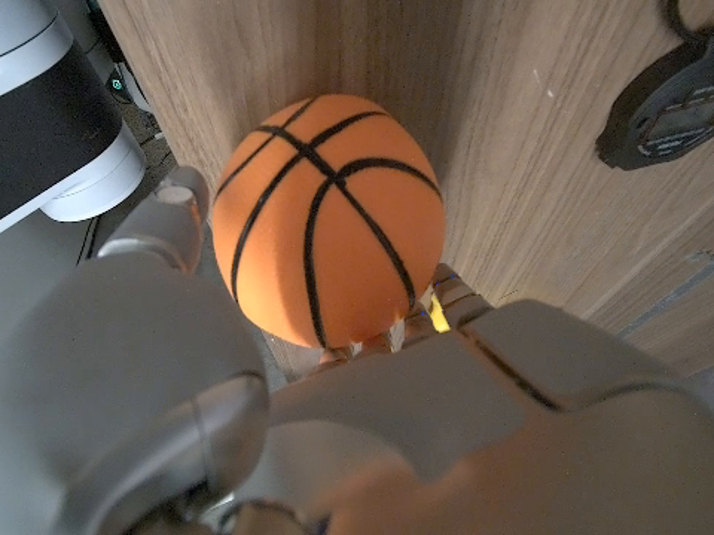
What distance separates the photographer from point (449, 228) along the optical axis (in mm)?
282

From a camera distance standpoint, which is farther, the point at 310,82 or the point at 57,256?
the point at 57,256

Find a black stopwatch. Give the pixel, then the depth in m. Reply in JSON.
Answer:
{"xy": [684, 97], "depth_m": 0.200}

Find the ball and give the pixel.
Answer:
(327, 223)

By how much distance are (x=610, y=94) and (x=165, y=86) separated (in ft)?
0.808

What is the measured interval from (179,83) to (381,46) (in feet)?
0.343

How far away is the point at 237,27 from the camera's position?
15.1 centimetres

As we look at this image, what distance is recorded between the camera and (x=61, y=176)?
1.154 ft

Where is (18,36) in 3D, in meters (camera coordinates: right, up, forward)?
(-0.321, 0.203, 0.278)

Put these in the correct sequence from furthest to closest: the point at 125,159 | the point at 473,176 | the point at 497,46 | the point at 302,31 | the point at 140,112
the point at 140,112
the point at 125,159
the point at 473,176
the point at 497,46
the point at 302,31

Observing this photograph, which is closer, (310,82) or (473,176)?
(310,82)

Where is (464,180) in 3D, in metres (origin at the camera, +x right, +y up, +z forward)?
(0.073, 0.056, 0.245)

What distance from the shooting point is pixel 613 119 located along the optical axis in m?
0.219

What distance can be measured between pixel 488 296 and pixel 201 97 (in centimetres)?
32.4

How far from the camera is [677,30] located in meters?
0.183

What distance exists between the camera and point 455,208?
266 millimetres

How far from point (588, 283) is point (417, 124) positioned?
0.918ft

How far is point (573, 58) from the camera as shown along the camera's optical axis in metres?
0.192

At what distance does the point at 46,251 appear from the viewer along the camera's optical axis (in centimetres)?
98.7
